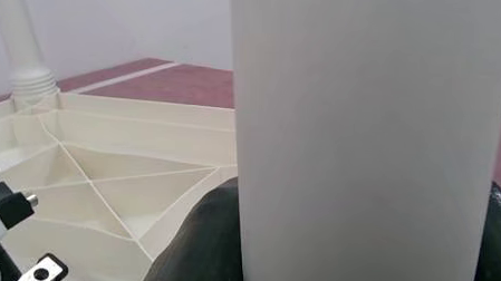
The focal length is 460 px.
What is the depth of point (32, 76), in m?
0.56
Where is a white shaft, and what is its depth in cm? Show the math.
Location: (375, 1)
Endpoints: (238, 133), (499, 133)
Size in pixels = 499 - 238 = 261 px
Real size: about 3.3 cm
Distance from the camera = focal length * real size / size in pixels = 460 * 3.3 / 261 = 5.8 cm
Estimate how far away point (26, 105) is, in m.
0.54
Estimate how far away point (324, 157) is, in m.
0.06
